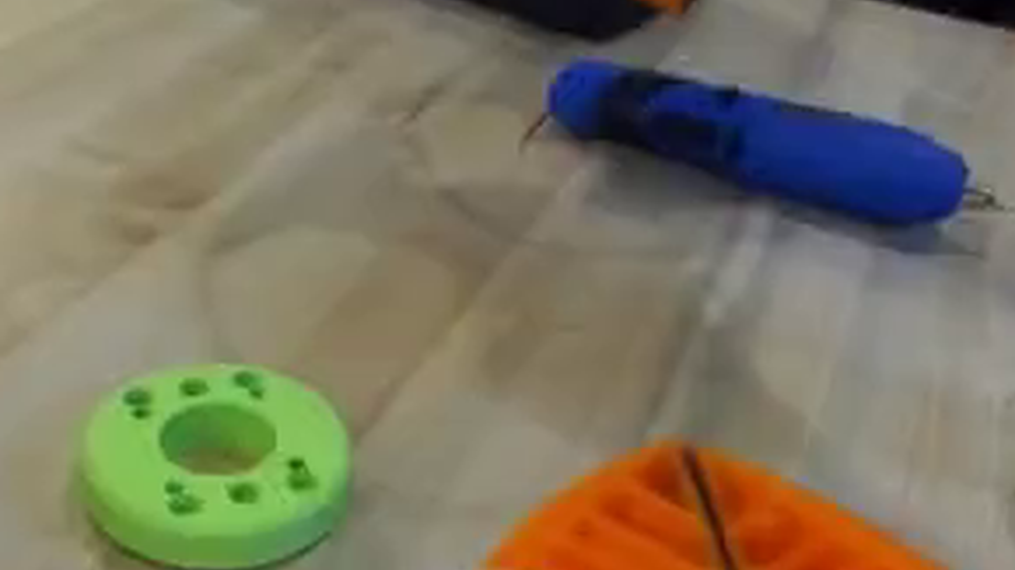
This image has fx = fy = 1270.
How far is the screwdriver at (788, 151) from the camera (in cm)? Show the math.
Real size ≈ 23.5 cm
Edge pixels: (552, 99), (993, 197)
Size in pixels = sqrt((993 - 552)^2 + (197 - 99)^2) = 452 px
Depth = focal length * real size / size in pixels = 1270 * 23.5 / 452 = 66.0 cm
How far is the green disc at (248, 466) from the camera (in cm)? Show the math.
Real size ≈ 8.4 cm
Edge pixels: (82, 466), (348, 466)
Size in pixels = 348 - 82 = 266 px
Depth = focal length * real size / size in pixels = 1270 * 8.4 / 266 = 40.1 cm
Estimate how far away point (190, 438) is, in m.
0.43
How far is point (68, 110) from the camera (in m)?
0.65
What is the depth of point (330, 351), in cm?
49.7
